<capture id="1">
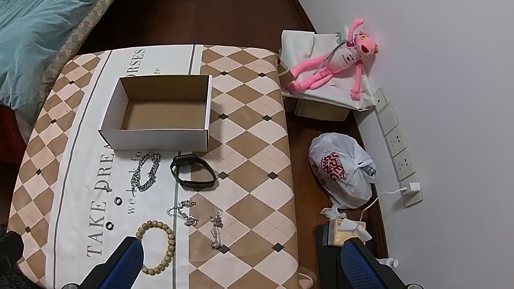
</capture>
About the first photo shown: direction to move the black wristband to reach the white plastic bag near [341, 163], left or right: right
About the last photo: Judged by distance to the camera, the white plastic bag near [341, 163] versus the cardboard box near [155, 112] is farther.
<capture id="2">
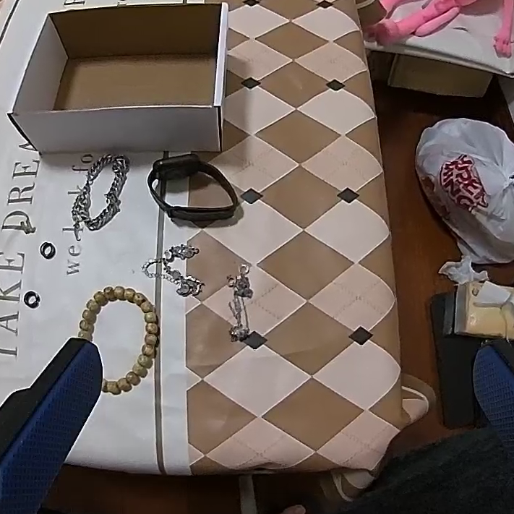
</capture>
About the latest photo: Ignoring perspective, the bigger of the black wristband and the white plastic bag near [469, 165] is the white plastic bag.
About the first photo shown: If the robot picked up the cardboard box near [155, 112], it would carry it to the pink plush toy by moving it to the right in the frame.
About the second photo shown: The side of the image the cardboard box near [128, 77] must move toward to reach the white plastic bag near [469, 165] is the right.
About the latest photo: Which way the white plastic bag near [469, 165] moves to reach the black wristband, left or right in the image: left.
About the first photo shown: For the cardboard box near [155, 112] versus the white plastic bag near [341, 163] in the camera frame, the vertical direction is up.
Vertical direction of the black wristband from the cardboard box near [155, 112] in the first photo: down
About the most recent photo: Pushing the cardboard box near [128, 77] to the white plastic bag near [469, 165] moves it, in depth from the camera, farther
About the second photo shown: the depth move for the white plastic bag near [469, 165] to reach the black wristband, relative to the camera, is closer
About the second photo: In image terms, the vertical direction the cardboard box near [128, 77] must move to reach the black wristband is down.
